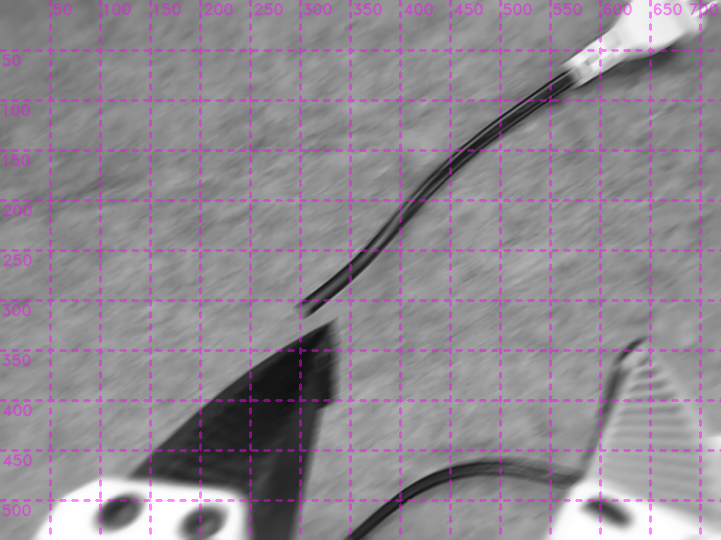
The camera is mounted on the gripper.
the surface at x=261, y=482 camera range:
8 cm
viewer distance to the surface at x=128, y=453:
22 cm
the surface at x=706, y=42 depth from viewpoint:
17 cm
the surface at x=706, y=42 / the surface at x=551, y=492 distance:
17 cm
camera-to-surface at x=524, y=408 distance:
20 cm
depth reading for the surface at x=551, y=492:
20 cm
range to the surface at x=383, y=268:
19 cm
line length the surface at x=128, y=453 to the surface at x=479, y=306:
16 cm
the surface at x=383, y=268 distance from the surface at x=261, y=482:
12 cm
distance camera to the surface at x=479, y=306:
19 cm
